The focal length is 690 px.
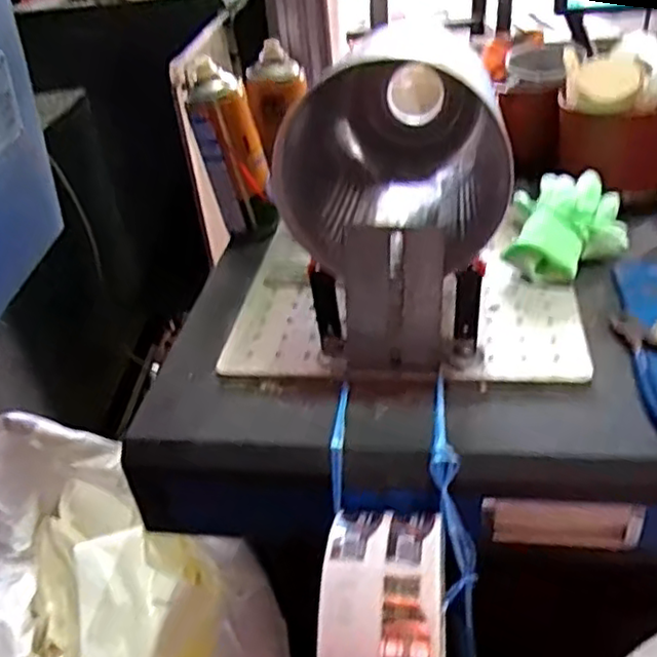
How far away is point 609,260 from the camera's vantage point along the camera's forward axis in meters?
0.649

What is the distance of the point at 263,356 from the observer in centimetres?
57.6

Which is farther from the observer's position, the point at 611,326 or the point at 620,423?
the point at 611,326

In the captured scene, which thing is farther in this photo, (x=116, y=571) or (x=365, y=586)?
(x=116, y=571)

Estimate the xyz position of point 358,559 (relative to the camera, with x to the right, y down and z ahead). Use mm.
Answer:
(19, 144, 430)

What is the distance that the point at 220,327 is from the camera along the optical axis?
61.6cm

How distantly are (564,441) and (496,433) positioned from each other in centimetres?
4.6

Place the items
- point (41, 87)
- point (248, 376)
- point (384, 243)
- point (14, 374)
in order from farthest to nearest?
point (41, 87)
point (14, 374)
point (248, 376)
point (384, 243)

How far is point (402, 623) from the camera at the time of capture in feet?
1.346

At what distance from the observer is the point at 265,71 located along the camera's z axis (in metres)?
0.716

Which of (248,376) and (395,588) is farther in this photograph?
(248,376)

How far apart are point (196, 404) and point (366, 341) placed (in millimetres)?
144

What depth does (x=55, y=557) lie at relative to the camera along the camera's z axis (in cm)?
77.4

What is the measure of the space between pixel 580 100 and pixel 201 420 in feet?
1.582

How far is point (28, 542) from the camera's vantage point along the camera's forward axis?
0.721 m

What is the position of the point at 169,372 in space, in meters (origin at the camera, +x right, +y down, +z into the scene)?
(-0.133, 0.036, 0.577)

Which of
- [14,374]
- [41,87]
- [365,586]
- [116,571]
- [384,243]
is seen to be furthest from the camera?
[41,87]

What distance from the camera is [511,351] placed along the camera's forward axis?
55.0 cm

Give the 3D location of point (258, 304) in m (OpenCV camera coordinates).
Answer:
(-0.065, -0.022, 0.638)

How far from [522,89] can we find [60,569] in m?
0.741

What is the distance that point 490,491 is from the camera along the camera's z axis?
48.3cm

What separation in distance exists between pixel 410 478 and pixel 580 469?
11.7 centimetres

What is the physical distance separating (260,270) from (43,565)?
41.9cm
